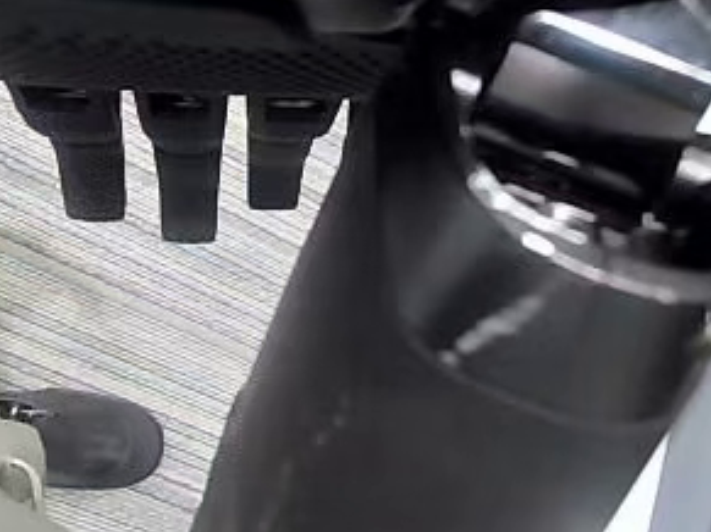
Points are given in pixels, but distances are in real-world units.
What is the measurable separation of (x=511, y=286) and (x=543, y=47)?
0.021m

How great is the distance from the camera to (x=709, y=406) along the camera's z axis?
64.3 centimetres

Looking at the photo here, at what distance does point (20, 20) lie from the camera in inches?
2.51

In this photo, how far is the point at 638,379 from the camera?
0.226ft

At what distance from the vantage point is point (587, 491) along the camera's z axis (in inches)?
3.00

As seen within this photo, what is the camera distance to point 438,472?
78mm

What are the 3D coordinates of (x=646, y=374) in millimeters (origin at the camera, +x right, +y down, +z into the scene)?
(25, 9, 69)

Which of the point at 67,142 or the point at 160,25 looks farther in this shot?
the point at 67,142

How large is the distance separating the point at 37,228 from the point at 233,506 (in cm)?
52.2

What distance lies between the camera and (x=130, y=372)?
1.933 feet

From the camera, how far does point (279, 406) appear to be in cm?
8.8

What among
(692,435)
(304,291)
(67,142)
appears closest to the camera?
(304,291)

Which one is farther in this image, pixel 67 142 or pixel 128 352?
pixel 128 352

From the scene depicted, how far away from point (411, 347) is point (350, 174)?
0.020 m

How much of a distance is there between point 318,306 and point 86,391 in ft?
1.783

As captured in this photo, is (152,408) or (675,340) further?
(152,408)

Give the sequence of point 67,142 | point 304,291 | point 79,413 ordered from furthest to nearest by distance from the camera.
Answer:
1. point 79,413
2. point 67,142
3. point 304,291

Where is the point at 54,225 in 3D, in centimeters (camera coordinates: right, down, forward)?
(-23.9, -3.2, 56.3)

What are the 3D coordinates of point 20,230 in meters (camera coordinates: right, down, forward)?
(-0.261, -0.028, 0.551)

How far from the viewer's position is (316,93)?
82mm

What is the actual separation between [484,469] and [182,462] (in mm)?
573

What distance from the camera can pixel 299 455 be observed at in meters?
0.085
